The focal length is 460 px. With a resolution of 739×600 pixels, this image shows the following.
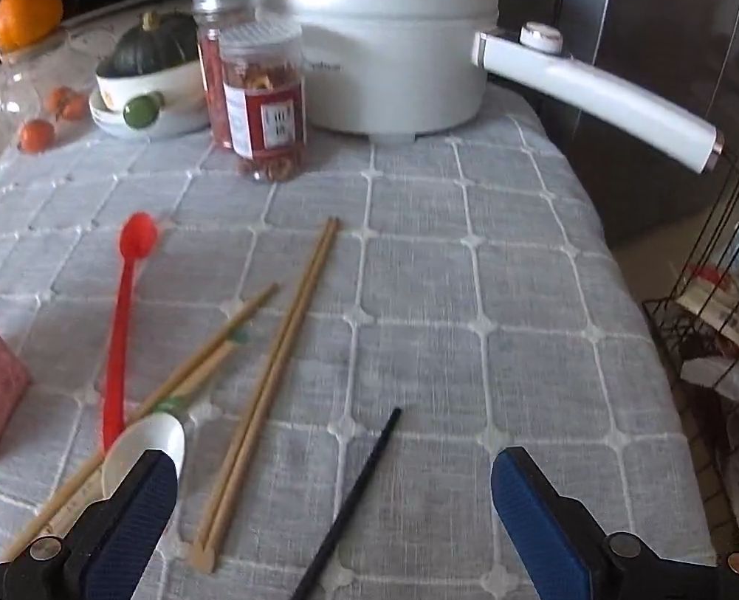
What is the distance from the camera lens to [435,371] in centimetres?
23.2

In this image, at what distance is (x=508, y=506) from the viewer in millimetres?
99

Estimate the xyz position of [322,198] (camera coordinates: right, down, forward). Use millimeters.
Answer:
(-33, -73, 323)

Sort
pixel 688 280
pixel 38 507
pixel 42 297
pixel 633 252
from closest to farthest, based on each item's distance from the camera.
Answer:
1. pixel 38 507
2. pixel 42 297
3. pixel 688 280
4. pixel 633 252

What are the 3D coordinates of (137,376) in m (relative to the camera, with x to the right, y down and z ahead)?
(-0.125, 0.040, 0.220)

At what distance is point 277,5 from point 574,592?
1.228ft

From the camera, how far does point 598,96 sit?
0.931 feet

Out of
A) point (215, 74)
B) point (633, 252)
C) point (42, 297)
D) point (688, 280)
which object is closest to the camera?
point (42, 297)

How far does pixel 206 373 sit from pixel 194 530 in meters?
0.082

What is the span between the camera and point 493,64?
0.322m

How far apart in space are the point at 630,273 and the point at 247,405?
0.733 metres

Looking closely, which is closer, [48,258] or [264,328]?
[264,328]

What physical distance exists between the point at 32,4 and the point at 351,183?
14.62 inches

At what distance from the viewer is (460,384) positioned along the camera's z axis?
0.227m

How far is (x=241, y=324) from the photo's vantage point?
24.7cm

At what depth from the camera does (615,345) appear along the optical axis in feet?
0.800

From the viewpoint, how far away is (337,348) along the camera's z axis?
23.9 cm

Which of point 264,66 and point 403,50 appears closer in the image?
point 264,66

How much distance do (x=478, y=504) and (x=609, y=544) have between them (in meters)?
0.125

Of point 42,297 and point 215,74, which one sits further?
point 215,74

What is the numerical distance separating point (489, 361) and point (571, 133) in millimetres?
384

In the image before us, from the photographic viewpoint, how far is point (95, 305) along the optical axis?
0.824 ft

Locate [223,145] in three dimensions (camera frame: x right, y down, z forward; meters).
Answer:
(-0.124, -0.136, 0.365)
